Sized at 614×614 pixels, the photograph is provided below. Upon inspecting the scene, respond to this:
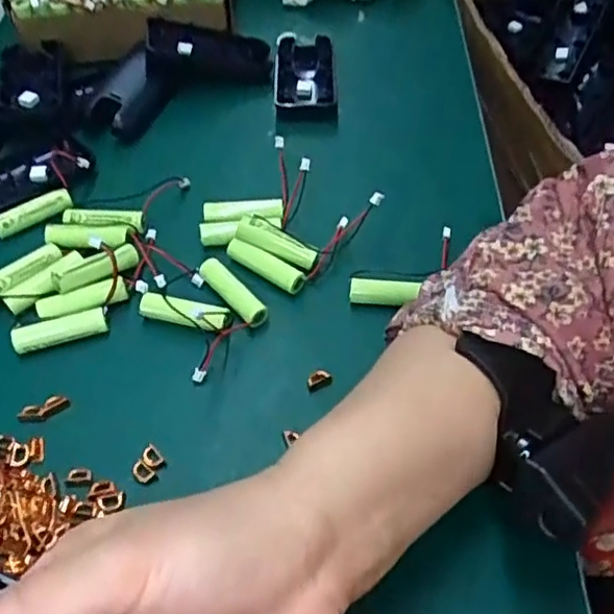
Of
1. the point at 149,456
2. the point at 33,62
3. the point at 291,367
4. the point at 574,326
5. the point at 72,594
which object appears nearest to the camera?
the point at 72,594

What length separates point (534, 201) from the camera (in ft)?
1.031

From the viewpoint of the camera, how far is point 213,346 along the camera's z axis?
13.88 inches

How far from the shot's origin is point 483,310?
0.283m

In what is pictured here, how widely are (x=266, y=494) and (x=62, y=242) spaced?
0.255m

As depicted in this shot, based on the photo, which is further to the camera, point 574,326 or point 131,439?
point 131,439

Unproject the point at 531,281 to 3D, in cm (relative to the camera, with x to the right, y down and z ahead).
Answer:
(9.7, -1.1, 28.4)

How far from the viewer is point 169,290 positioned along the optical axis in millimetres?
388

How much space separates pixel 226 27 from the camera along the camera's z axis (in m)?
0.529

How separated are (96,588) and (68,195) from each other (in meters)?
0.307

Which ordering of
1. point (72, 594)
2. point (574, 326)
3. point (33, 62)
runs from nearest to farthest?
point (72, 594)
point (574, 326)
point (33, 62)

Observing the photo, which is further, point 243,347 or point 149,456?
point 243,347

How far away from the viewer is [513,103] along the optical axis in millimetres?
466

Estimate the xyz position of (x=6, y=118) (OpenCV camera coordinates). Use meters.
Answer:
(-0.214, -0.134, 0.464)

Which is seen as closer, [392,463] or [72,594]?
[72,594]

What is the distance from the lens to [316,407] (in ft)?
1.127

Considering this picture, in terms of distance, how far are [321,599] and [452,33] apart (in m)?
0.430

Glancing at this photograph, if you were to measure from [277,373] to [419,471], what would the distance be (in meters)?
0.132

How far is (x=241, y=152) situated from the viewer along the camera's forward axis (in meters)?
0.505

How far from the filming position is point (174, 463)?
324mm

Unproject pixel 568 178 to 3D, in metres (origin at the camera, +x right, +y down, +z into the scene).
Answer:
(0.125, -0.061, 0.315)

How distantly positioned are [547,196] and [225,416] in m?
0.196

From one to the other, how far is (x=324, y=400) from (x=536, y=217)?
0.454ft
